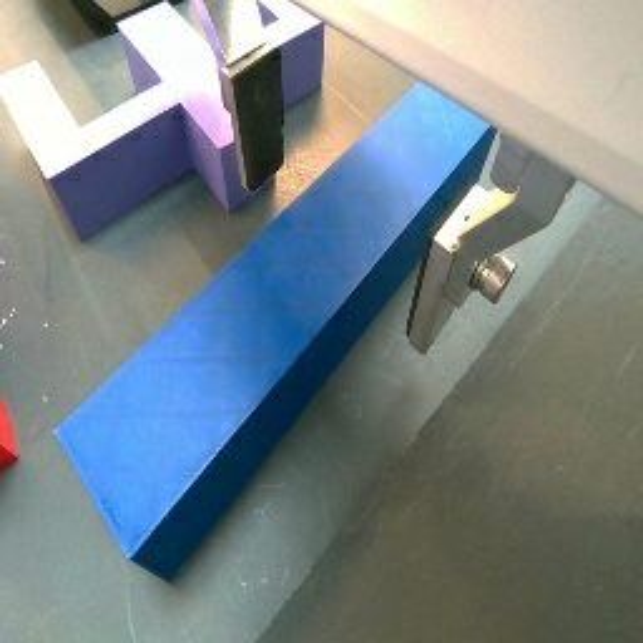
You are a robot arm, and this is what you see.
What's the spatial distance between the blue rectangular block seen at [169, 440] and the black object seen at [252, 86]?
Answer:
about 10cm
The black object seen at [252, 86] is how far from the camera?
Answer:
about 15cm
